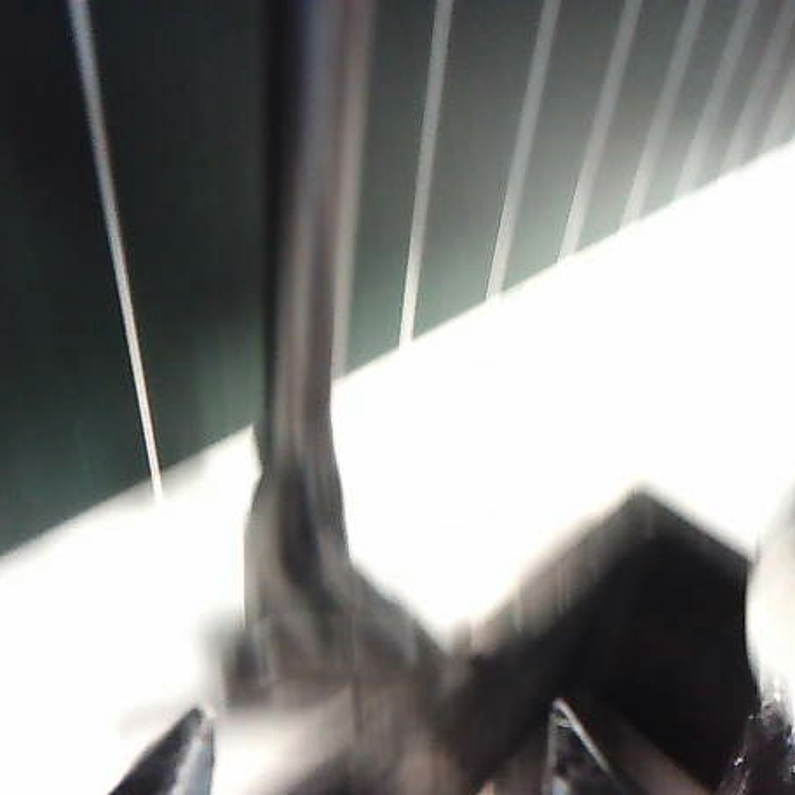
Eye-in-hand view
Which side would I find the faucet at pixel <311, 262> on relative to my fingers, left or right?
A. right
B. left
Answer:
B
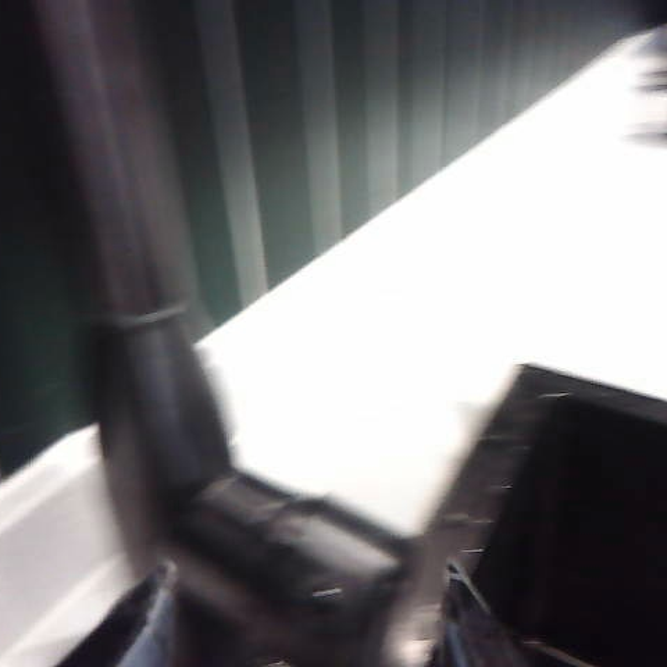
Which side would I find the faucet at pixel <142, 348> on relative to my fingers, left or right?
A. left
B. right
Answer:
A
